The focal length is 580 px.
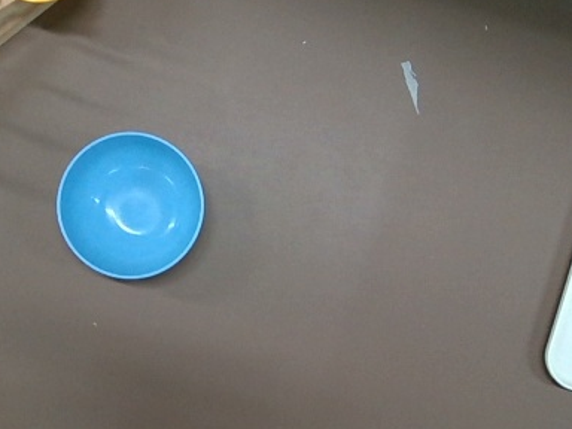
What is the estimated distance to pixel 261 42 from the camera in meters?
0.588

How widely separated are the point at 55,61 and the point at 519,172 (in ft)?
1.573

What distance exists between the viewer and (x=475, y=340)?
23.35 inches

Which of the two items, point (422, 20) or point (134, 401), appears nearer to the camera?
point (134, 401)

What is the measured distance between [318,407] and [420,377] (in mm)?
108

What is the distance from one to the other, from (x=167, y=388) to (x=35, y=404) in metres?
0.135

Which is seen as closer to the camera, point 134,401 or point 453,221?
point 134,401

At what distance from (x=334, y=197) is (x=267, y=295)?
0.391 ft

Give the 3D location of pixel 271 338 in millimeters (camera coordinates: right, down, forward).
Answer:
(-15, 125, 575)

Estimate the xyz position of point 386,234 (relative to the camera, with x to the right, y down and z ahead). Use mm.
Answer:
(100, 21, 590)

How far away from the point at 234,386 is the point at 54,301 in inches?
7.89

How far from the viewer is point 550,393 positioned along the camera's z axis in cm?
59.7

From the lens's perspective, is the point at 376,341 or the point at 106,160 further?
the point at 376,341

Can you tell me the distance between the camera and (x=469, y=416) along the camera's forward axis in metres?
0.589

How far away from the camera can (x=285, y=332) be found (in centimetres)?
57.7

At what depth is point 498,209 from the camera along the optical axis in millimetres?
602

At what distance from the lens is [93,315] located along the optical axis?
1.839ft

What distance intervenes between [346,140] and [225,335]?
23.0 cm

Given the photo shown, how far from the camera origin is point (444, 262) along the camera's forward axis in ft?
1.949

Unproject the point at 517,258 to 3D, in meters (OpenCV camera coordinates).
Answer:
(0.233, 0.045, 0.601)

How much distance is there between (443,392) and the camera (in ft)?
1.927
